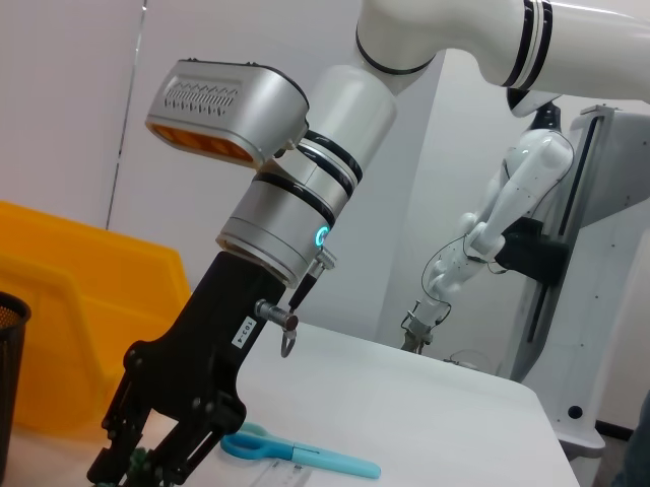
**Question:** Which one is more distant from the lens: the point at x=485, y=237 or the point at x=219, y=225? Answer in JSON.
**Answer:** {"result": "point at x=485, y=237"}

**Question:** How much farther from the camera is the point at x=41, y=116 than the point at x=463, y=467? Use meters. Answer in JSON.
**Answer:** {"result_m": 0.142}

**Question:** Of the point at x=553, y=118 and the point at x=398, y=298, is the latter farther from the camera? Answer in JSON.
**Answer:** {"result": true}

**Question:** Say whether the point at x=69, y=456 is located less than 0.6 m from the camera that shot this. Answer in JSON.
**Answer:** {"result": true}

